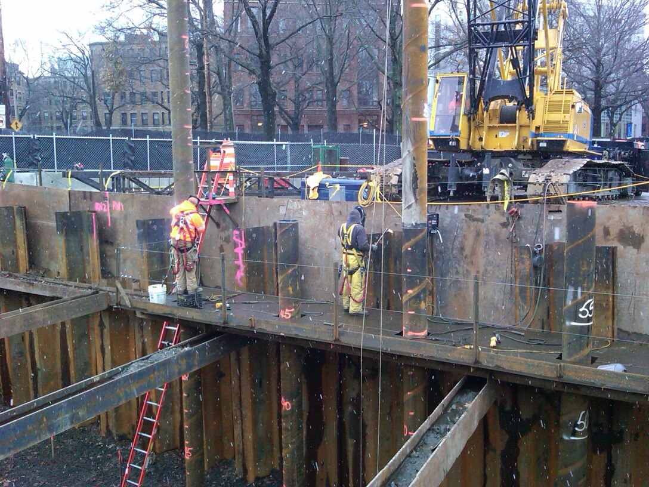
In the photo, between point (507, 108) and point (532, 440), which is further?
point (507, 108)

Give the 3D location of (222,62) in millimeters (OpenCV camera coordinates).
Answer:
(-6887, -12259, 40812)

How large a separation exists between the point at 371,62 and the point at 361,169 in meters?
28.1

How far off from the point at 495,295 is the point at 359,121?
49635mm

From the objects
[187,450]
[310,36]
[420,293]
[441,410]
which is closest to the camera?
[441,410]

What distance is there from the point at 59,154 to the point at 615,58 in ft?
98.4

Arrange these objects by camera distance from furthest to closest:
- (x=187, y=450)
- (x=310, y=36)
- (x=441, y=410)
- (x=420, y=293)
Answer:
(x=310, y=36)
(x=187, y=450)
(x=420, y=293)
(x=441, y=410)

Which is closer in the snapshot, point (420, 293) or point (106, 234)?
point (420, 293)

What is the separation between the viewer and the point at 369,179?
39.2ft

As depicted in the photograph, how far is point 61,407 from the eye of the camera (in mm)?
6410

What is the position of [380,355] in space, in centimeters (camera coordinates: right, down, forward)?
(66, 133, 715)

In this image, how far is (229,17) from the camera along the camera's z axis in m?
49.5

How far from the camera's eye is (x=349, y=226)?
8680 millimetres

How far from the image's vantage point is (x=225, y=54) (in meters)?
29.9

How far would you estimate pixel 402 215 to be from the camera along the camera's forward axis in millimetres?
7355

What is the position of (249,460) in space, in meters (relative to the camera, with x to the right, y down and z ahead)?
(-1.16, 3.37, 9.38)

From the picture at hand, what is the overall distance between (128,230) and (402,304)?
6456 mm

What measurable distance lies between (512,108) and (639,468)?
8.75 meters

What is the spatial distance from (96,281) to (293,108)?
47.6 meters

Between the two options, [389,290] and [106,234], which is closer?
[389,290]

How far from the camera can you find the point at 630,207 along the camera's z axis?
796 centimetres

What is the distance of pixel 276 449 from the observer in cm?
938

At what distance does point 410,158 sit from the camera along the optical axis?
7.05 metres
